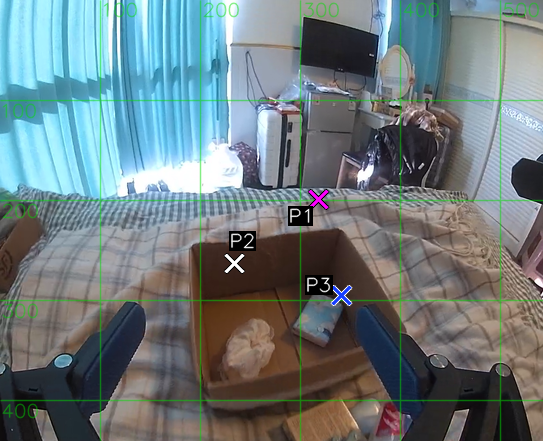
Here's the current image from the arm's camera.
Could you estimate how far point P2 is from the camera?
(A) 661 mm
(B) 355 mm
B
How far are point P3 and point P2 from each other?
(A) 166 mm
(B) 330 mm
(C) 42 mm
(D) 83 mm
A
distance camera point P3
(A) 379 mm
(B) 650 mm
A
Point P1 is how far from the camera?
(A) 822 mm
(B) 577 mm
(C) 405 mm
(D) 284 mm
B
